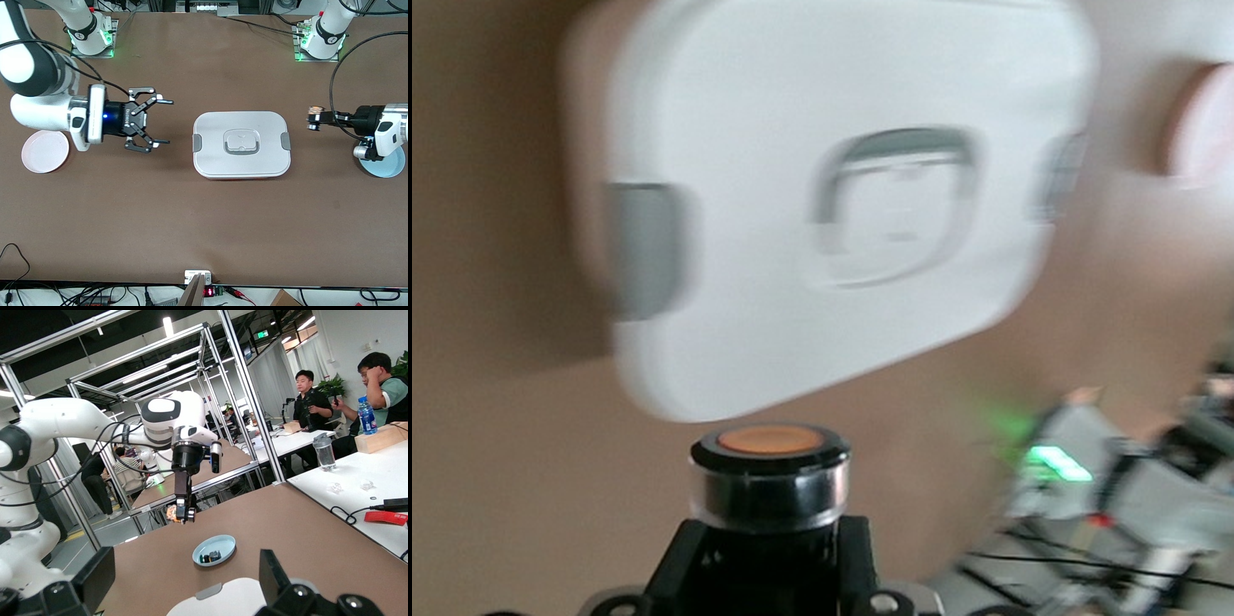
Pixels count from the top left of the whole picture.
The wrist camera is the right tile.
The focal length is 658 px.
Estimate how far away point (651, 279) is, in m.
0.302
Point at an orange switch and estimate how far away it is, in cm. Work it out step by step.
Location: (768, 478)
Edge pixels: (695, 479), (847, 479)
Apparent size = 847 - 695 = 152 px
Real size ≈ 3.3 cm
Depth = focal length × real size / apparent size = 658 × 3.3 / 152 = 14.3 cm
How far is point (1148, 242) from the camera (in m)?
1.006
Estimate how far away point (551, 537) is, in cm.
53.4
